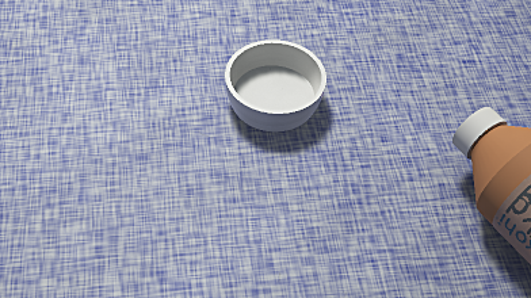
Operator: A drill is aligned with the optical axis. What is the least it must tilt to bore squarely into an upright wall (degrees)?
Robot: Around 51 degrees
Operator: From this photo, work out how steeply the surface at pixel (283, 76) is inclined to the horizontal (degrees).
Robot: Around 0 degrees
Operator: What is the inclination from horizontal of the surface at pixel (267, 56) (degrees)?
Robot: Around 80 degrees
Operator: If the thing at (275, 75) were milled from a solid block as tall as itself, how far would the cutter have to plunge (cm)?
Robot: Around 1.8 centimeters
